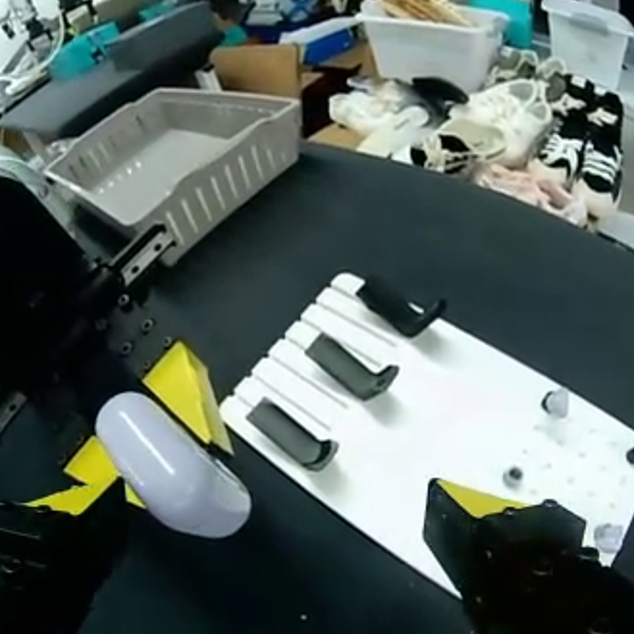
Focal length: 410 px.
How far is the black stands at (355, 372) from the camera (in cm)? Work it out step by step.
Physical size: about 6.0 cm
Edges: (306, 351), (386, 386)
Size in the image = sqrt((386 - 306)^2 + (386 - 351)^2) = 87 px
Depth = focal length * physical size / size in the image = 410 * 6.0 / 87 = 28.3 cm
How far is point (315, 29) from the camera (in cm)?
176.9
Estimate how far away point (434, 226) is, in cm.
36.0
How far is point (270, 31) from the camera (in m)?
2.580
